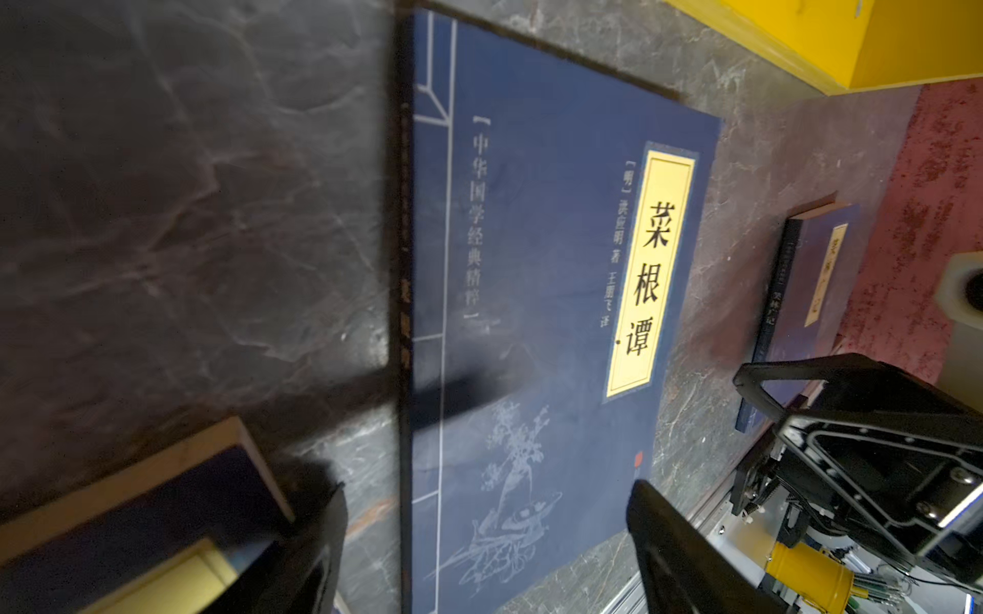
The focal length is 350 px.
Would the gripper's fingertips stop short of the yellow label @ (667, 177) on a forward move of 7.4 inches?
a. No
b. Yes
a. No
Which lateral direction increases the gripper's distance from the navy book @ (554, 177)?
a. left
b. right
a. left
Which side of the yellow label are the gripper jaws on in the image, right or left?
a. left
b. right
a. left
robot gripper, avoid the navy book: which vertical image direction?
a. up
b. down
b. down
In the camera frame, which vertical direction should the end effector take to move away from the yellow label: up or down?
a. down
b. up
a. down
